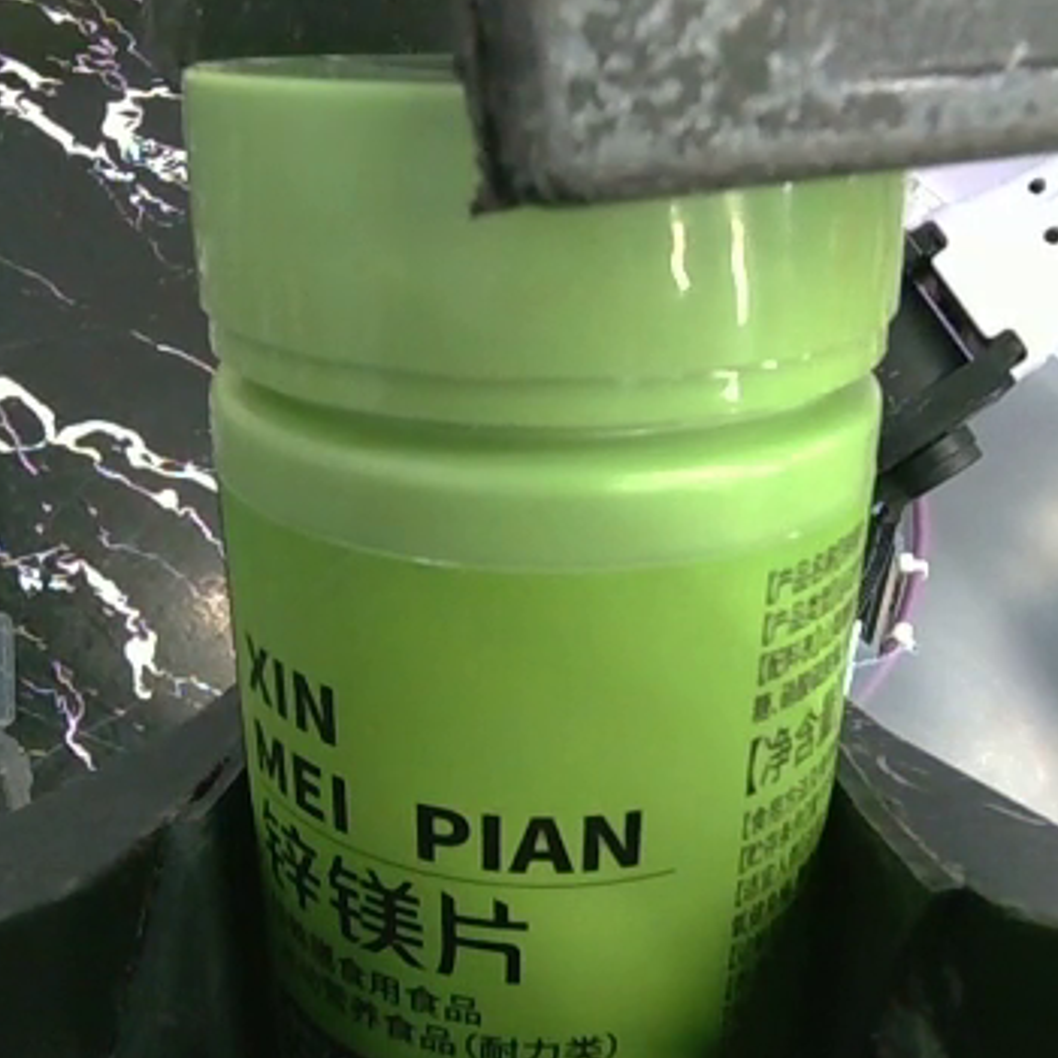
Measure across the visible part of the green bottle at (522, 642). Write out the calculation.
True size ≈ 4.4 cm
Endpoints: (237, 642), (847, 642)
Size in the image = 847 - 237 = 610 px
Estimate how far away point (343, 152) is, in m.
0.064
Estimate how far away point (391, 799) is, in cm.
7.8
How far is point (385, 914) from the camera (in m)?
0.083
